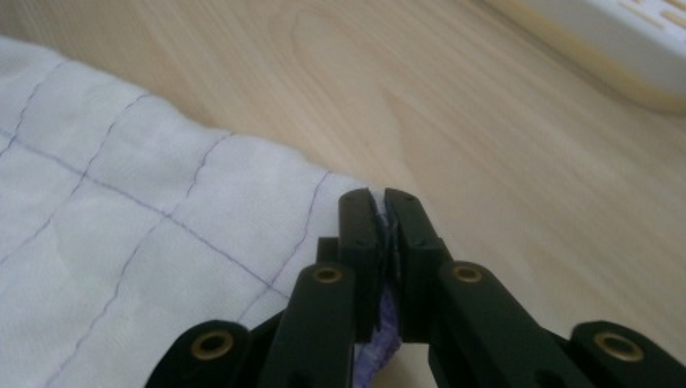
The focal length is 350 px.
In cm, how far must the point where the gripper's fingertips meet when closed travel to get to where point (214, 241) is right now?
5.2

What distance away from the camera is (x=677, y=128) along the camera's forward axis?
0.141 metres

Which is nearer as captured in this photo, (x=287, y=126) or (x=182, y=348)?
(x=182, y=348)

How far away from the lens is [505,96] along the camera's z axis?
0.153 m

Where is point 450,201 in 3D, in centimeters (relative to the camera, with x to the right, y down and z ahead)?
(4.1, 0.3, 13.4)

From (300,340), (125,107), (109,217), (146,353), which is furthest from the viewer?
(125,107)

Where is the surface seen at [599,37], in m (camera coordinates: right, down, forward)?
(0.105, -0.064, 0.143)

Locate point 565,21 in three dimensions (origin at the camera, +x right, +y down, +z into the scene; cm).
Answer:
(9.6, -7.4, 15.0)

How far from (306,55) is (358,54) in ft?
0.083

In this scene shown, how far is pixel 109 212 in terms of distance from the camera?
0.419 feet

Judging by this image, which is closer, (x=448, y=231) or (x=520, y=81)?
(x=448, y=231)

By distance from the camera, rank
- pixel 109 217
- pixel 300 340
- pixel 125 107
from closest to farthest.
pixel 300 340 < pixel 109 217 < pixel 125 107

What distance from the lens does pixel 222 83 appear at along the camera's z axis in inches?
6.62

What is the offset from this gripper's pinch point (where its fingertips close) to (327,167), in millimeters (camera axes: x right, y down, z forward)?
(-15, -17, 27)

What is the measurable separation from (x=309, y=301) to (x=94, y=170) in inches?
4.94

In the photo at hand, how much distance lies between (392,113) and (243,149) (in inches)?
2.56

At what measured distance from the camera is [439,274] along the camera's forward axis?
7.0 cm

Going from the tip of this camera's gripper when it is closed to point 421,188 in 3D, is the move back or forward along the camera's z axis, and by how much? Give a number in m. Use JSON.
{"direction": "forward", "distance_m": 0.025}

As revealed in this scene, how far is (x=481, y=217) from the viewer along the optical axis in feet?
0.430

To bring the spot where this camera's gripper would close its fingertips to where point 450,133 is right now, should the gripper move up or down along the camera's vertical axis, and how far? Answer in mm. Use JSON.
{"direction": "up", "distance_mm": 32}

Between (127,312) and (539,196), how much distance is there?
0.147 metres

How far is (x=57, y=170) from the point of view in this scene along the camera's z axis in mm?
145

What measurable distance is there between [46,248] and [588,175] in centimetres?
20.1

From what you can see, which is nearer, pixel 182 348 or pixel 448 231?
pixel 182 348

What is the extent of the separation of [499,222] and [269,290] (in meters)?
0.086

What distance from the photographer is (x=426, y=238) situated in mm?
79

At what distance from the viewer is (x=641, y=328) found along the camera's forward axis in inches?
4.39
